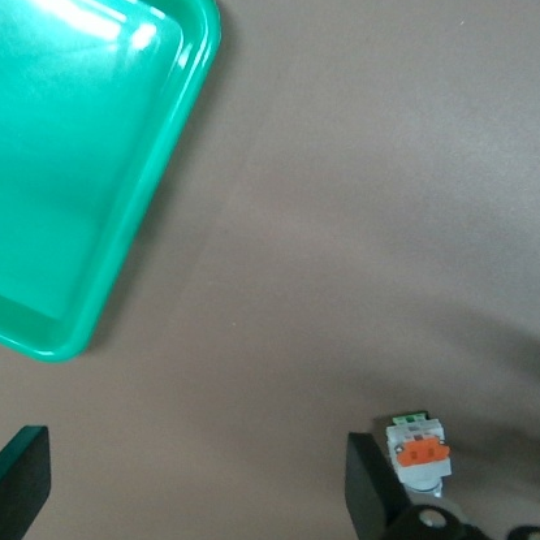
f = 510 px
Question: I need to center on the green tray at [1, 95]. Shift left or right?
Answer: Left for the green tray at [1, 95].

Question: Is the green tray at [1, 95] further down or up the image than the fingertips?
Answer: In the image, the green tray at [1, 95] appears further up.

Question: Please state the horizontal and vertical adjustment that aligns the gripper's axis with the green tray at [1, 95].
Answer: Shift 12.9 centimeters left and 15.5 centimeters up.

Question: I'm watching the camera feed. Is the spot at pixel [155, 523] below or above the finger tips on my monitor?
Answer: The spot at pixel [155, 523] appears below the finger tips in the photo.

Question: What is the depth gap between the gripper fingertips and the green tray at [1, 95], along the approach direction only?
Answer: Estimated 15.5 centimeters.

